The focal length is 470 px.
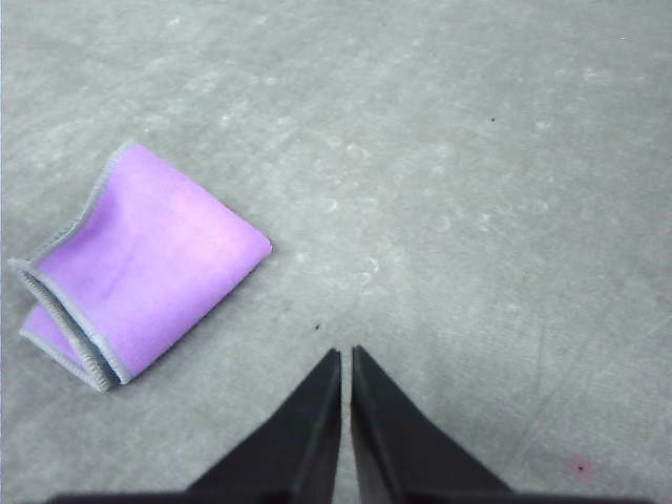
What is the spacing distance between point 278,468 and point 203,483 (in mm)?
11

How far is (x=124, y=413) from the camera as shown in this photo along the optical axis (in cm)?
26.9

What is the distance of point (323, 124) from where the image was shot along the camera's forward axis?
417 mm

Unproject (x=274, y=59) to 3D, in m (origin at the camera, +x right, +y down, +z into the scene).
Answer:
(-0.072, -0.197, 0.489)

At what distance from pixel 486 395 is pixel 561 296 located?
83 millimetres

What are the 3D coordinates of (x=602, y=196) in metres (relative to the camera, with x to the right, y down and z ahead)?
(0.184, -0.039, 0.343)

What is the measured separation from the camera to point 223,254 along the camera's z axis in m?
0.313

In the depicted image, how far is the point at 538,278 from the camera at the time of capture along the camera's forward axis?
0.999 feet

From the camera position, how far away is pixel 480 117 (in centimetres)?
40.7

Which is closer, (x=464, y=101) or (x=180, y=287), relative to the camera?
(x=180, y=287)

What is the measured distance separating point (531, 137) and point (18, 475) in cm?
41.1

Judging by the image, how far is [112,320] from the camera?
0.292 metres

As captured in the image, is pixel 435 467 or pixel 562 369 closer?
pixel 435 467

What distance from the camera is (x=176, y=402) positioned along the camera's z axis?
270mm

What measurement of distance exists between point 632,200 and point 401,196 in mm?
163

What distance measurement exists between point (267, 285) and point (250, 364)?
0.056 m

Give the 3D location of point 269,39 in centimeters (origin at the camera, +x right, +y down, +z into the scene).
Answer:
(-8.2, -22.8, 51.5)

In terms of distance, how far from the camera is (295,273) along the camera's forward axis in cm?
31.9

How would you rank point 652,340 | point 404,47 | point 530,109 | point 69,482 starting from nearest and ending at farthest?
1. point 69,482
2. point 652,340
3. point 530,109
4. point 404,47

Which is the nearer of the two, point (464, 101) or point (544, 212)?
point (544, 212)

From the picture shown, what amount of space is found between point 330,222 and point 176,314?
4.81 inches

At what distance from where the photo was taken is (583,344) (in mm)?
275

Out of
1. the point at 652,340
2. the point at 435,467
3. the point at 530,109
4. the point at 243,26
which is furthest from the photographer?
the point at 243,26
